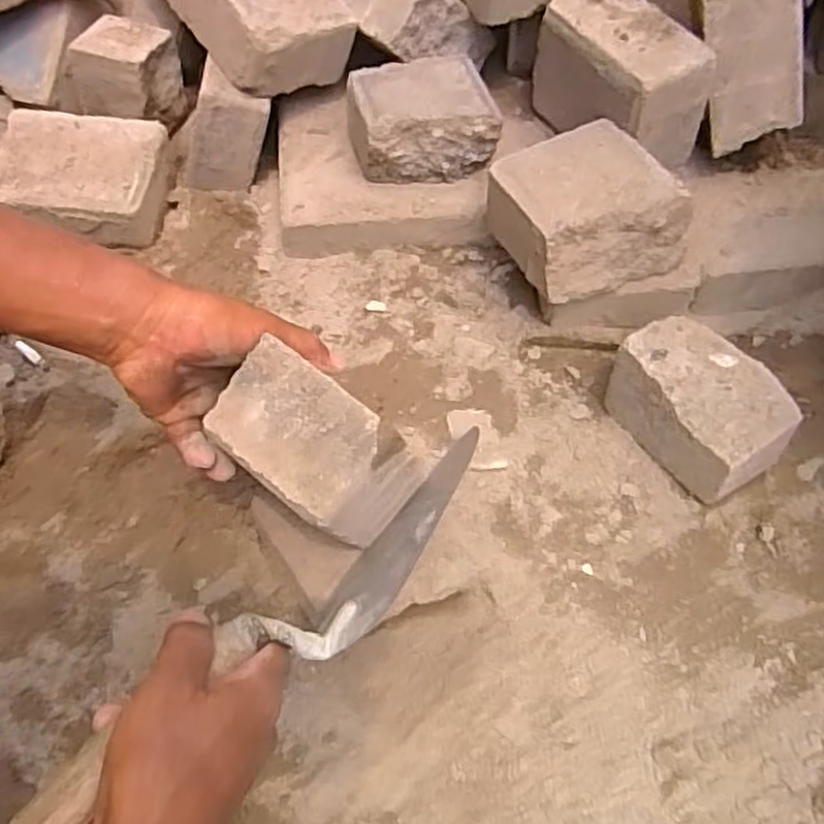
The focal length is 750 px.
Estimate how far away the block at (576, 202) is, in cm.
56.0
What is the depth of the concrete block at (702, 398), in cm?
52.3
